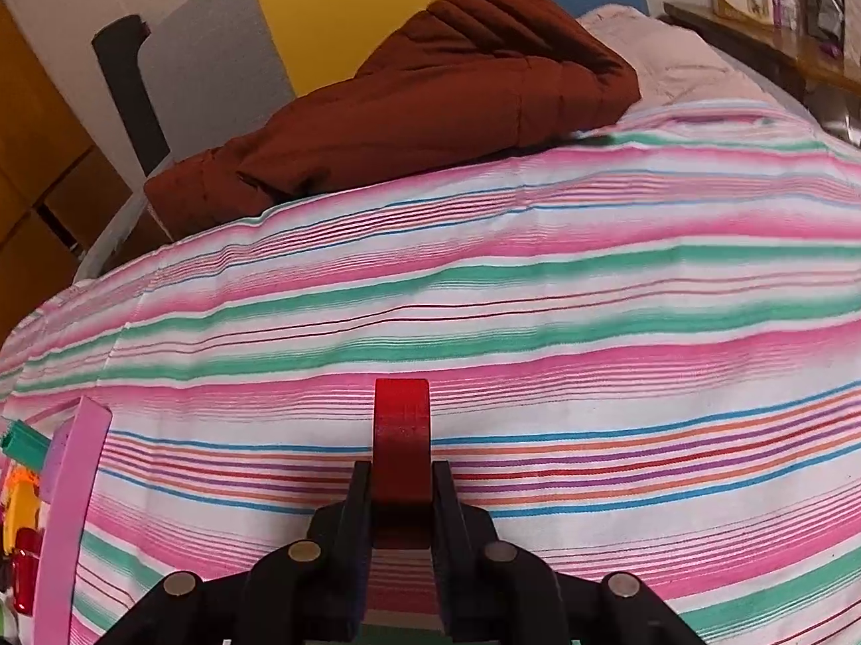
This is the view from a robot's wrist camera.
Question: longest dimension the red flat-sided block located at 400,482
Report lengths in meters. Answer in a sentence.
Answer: A ruler laid along the red flat-sided block located at 400,482 would read about 0.048 meters.

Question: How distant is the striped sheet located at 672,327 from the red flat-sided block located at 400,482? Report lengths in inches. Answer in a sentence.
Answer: From the red flat-sided block located at 400,482 to the striped sheet located at 672,327 it is 6.1 inches.

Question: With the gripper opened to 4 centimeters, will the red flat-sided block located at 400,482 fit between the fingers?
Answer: Yes.

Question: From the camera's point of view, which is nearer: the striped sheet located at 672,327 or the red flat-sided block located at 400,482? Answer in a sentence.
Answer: Of the striped sheet located at 672,327 and the red flat-sided block located at 400,482, the camera is closer to the red flat-sided block.

